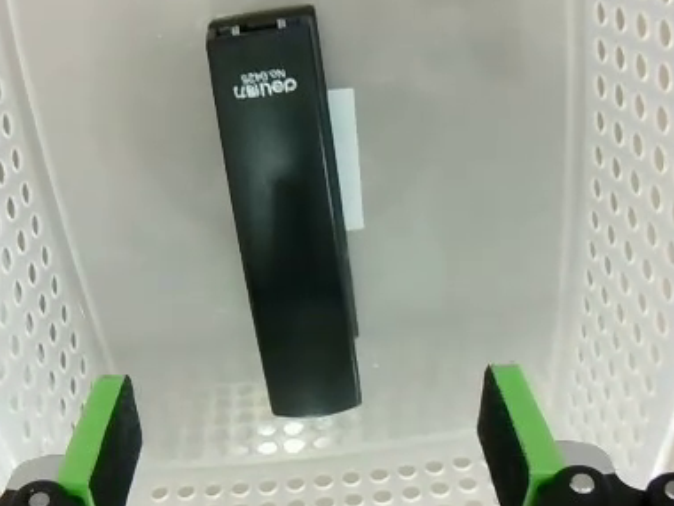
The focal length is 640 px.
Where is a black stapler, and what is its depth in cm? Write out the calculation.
Position in the image: (284, 208)
Edges: (258, 13), (318, 415)
Size in pixels = sqrt((318 - 258)**2 + (415 - 13)**2) = 406 px
True size ~ 11.7 cm
Distance from the camera = focal length * true size / size in pixels = 640 * 11.7 / 406 = 18.4 cm
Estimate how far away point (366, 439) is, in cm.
25.9
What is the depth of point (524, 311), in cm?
23.6
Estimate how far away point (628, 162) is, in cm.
17.9
